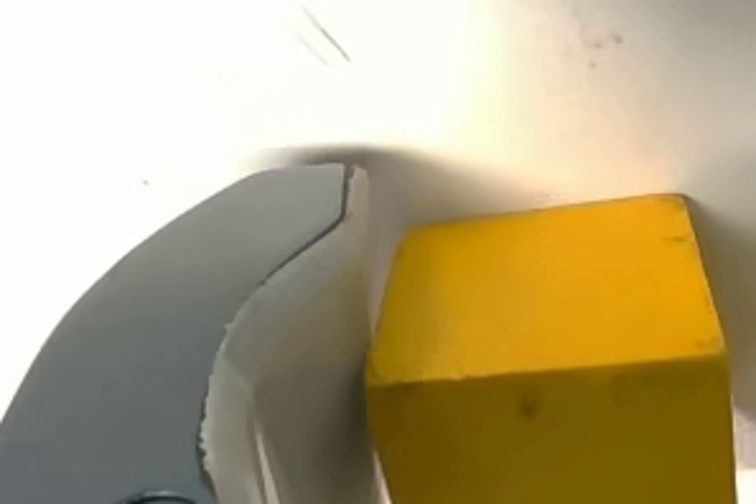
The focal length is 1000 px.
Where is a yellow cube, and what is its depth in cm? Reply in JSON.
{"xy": [556, 385], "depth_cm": 10.6}
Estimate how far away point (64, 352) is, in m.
0.09
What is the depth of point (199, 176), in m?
0.14
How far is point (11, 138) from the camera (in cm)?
14.4
